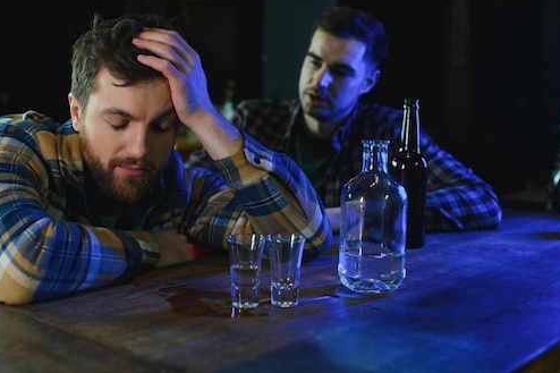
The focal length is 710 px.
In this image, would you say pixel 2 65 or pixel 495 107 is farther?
pixel 2 65

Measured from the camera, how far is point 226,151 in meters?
1.52

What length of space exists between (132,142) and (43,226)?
296mm

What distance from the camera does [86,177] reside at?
1.60 m

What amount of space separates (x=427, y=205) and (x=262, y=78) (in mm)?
3344

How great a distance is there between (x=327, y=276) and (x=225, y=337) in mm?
460

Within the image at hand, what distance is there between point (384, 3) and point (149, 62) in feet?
12.3

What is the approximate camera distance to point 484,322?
116cm

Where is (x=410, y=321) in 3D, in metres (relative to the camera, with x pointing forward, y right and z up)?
(1.15, 0.21, -0.22)

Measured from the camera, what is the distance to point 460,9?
4821 millimetres

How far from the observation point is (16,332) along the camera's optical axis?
1.04 meters

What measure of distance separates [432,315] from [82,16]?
7687 mm

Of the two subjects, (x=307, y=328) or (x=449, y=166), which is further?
(x=449, y=166)

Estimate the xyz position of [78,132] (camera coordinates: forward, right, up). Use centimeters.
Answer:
(157, -45, 12)

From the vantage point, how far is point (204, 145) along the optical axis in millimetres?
1522

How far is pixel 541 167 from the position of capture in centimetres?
448

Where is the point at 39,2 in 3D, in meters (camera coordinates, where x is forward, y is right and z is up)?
(7.78, -2.68, 2.05)

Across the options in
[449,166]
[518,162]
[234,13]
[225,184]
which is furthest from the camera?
[234,13]

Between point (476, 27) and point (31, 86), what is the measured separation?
5049 mm

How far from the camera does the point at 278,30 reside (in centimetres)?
505

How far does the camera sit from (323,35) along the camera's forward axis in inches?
104

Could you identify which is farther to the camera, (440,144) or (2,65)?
(2,65)

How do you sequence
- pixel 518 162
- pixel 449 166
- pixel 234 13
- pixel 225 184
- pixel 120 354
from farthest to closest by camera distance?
pixel 234 13 > pixel 518 162 > pixel 449 166 > pixel 225 184 > pixel 120 354
